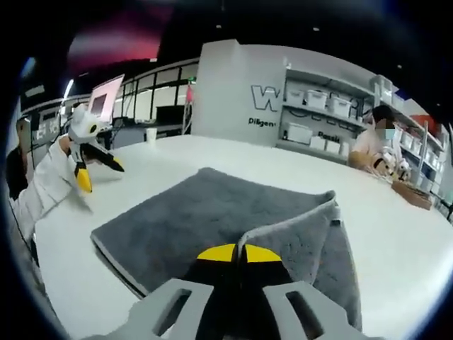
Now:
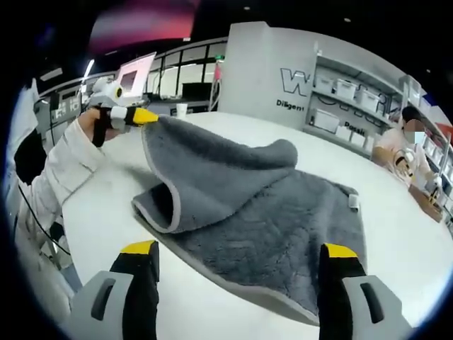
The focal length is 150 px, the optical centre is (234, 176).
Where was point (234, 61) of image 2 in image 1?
[206, 82]
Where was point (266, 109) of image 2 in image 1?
[238, 128]
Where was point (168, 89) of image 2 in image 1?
[143, 113]
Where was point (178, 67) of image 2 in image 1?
[152, 90]
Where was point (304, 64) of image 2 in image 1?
[274, 79]
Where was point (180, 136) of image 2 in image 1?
moved
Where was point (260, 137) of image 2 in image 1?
[232, 159]
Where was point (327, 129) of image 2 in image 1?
[301, 142]
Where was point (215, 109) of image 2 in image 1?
[188, 132]
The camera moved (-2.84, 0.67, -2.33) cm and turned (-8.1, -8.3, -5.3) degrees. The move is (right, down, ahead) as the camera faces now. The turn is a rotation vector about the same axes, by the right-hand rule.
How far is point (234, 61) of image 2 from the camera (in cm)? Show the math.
Match in image 1: (206, 82)
Lens distortion: too large to triangulate
Estimated depth ≈ 232.1 cm
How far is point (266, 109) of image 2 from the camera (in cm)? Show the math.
Match in image 1: (238, 128)
Lens distortion: too large to triangulate
Estimated depth ≈ 257.2 cm
